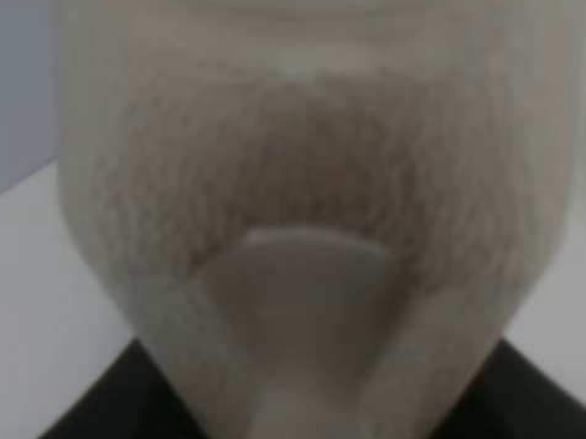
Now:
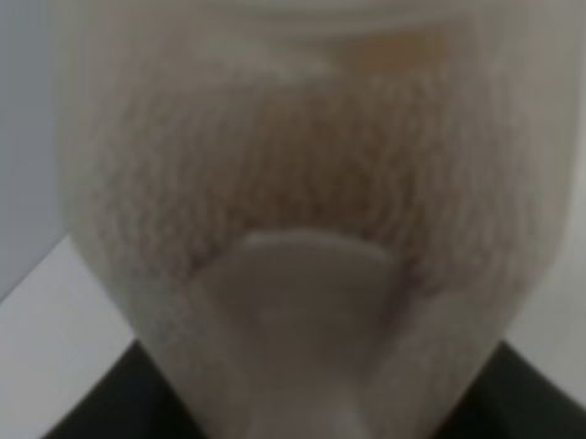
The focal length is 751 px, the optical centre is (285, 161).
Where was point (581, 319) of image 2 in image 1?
[556, 333]
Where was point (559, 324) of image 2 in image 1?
[534, 337]
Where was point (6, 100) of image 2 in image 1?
out of view
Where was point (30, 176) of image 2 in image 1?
out of view
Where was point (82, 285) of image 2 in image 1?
[14, 267]
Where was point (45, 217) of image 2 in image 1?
out of view
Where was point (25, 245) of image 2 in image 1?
out of view
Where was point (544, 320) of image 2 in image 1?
[520, 332]
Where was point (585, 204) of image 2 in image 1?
[571, 232]
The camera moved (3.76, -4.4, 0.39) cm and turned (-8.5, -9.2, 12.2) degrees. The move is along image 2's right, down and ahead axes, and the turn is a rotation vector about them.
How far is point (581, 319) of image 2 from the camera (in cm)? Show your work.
In image 1: (556, 333)
Lens distortion: small
Corrected for the turn = (556, 333) rotated by (8.5, 9.2, -12.2) degrees = (716, 151)
Disparity in y = 151 − 319 = -168 px
Pixels from centre = 151 − 161 = -10 px
Depth = (focal length × move down − pixels from centre × move ahead) ÷ disparity = (751 × (-4.4) − (-10) × 0.39) ÷ (-168) = (-3304.4 − (-3.9)) ÷ (-168) = -3300.5 ÷ (-168) = 19.6 cm
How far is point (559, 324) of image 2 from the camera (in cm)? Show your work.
In image 1: (534, 337)
Lens distortion: small
Corrected for the turn = (534, 337) rotated by (8.5, 9.2, -12.2) degrees = (692, 159)
Disparity in y = 159 − 324 = -165 px
Pixels from centre = 159 − 161 = -2 px
Depth = (focal length × move down − pixels from centre × move ahead) ÷ disparity = (751 × (-4.4) − (-2) × 0.39) ÷ (-165) = (-3304.4 − (-0.78)) ÷ (-165) = -3303.62 ÷ (-165) = 20.0 cm
